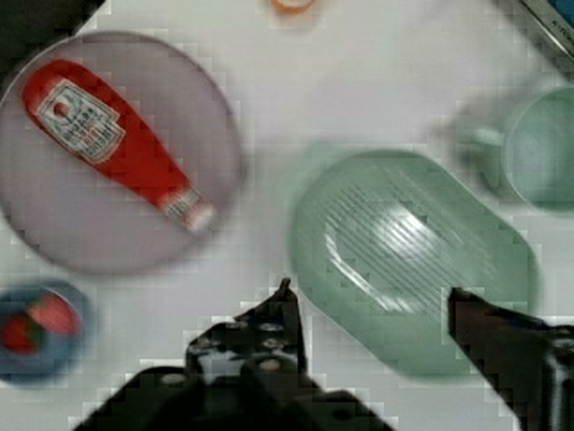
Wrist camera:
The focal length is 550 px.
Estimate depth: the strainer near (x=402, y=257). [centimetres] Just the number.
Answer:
56.5
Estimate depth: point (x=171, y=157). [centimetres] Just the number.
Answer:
55.0
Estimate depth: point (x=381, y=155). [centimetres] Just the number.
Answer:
55.9
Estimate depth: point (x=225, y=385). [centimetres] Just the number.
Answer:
11.2
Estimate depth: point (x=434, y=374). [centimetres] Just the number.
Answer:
55.3
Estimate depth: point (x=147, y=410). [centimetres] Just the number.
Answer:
9.4
